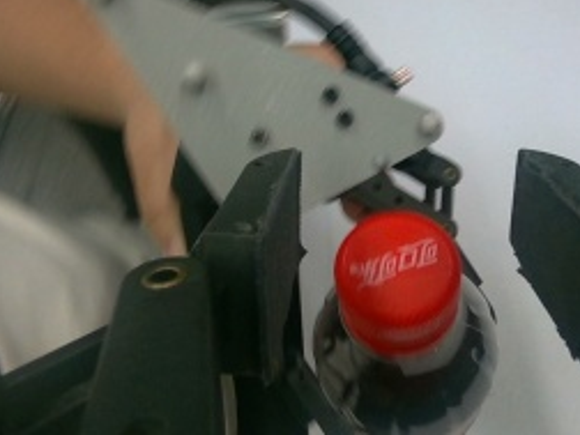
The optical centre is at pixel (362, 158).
Operator: Report the vector from the camera to the bottle as three numbers in cm, with axes x right, y down, z forward.
Robot: [1.1, 4.1, 12.1]
